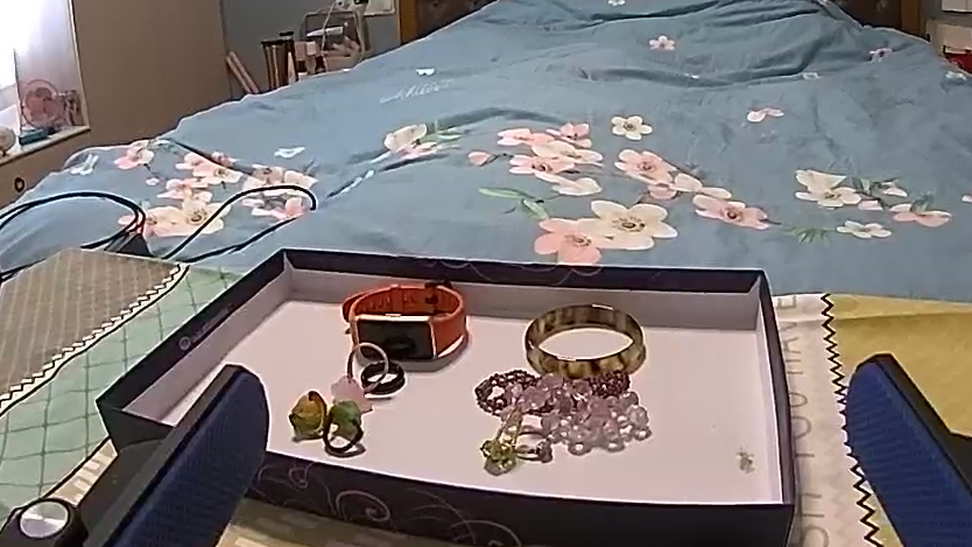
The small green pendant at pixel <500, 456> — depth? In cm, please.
It's 28.6 centimetres away.

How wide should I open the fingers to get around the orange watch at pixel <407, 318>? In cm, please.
6.4 centimetres, roughly.

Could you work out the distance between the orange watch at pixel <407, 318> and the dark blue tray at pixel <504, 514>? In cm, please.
Straight line: 14.7 centimetres.

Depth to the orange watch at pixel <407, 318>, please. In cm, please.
About 35.9 centimetres from the camera.

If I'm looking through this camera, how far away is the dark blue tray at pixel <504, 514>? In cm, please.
I'd estimate 23.0 centimetres.

